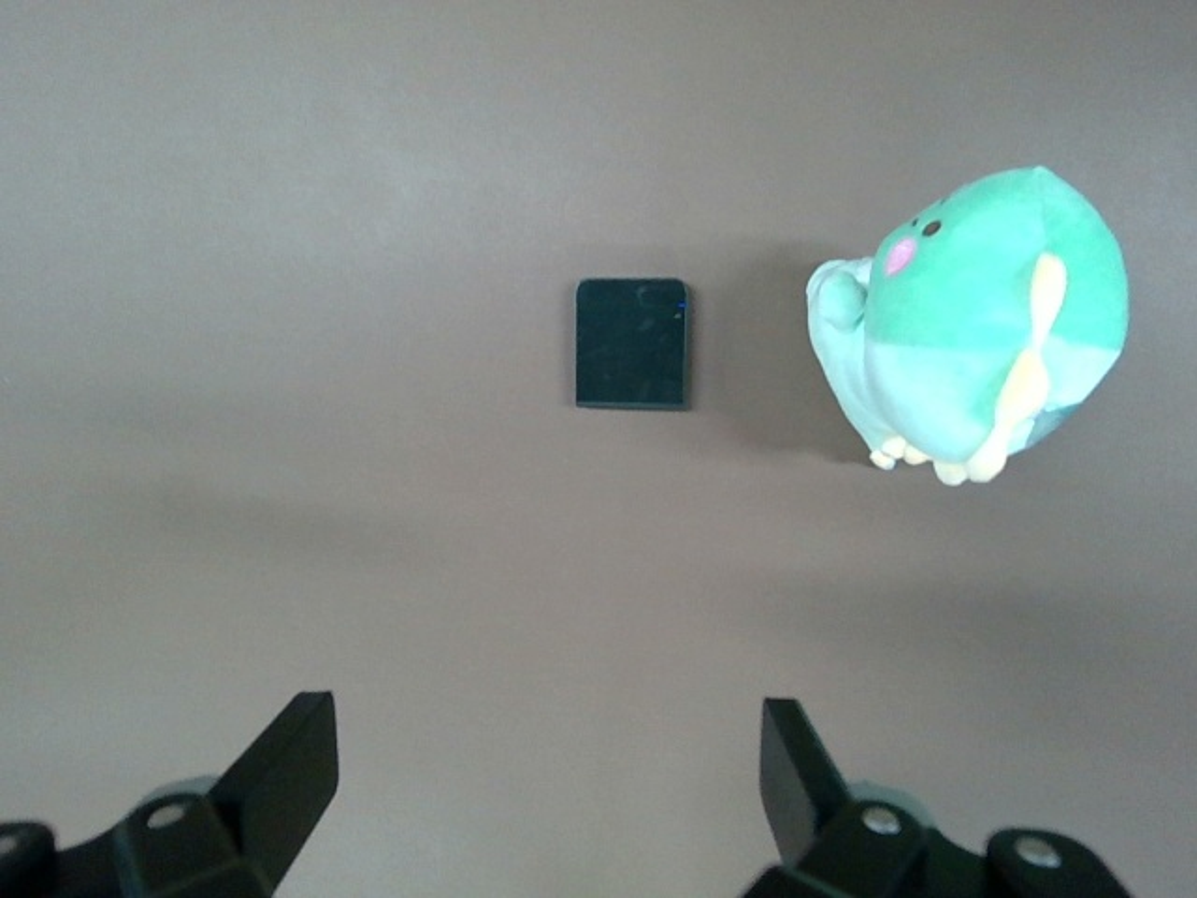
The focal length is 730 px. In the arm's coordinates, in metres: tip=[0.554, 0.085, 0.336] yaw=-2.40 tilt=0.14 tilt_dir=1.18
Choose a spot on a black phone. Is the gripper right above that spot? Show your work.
Black phone: at (633, 318)
Where the gripper would land: (647, 452)
Offset right in the image ≈ -0.009 m
Offset up in the image ≈ 0.089 m
Image right, in the arm's axes = (cos(yaw), sin(yaw)) = (cos(-2.40), sin(-2.40)) = (-0.737, -0.675)
Image up, in the arm's axes = (-sin(yaw), cos(yaw)) = (0.675, -0.737)
Move = offset right × image right + offset up × image up = -0.009 × (-0.737, -0.675) + 0.089 × (0.675, -0.737) = (0.067, -0.060) m
Target = tip + move = (0.554, 0.085) + (0.067, -0.060) = (0.621, 0.025) m
Distance to move = √(0.067² + (-0.060)²) = 0.090 m
Lined up (within 0.02 m)? 0.090 ≥ 0.02, so no
